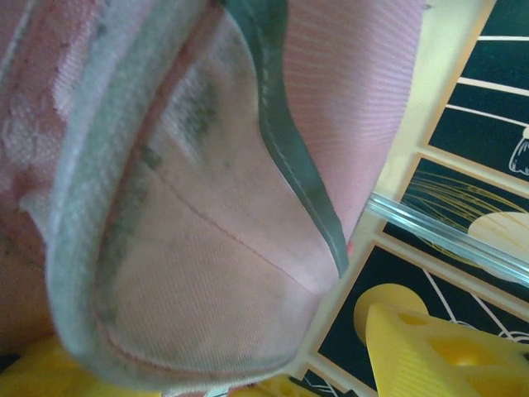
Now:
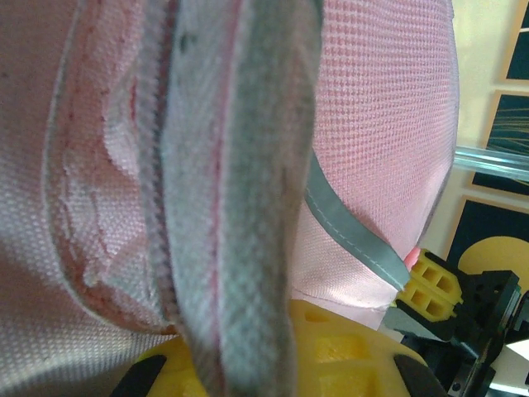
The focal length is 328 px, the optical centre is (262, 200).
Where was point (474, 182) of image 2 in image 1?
[385, 230]
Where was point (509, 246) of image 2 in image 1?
[401, 294]
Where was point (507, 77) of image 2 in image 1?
[429, 143]
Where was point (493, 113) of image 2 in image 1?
[411, 172]
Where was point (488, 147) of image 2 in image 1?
[401, 202]
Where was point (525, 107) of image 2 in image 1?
[437, 173]
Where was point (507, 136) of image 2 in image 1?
[419, 196]
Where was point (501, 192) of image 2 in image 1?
[404, 244]
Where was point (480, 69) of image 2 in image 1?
[409, 130]
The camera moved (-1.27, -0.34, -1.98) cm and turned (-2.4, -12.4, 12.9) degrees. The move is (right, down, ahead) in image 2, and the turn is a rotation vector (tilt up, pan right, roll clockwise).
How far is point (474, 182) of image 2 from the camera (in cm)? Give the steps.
Match in image 1: (385, 230)
Lens distortion: small
Without the rotation = (385, 230) rotated by (2.4, 12.4, -12.9) degrees = (476, 179)
Disparity in y = 179 - 182 = -3 px, too small to triangulate
Depth by eye ≈ 80.3 cm
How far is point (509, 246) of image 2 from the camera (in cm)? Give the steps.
Match in image 1: (401, 294)
Lens distortion: small
Without the rotation = (401, 294) rotated by (2.4, 12.4, -12.9) degrees = (512, 245)
Disparity in x = 512 - 509 = 3 px, too small to triangulate
Depth by eye ≈ 72.9 cm
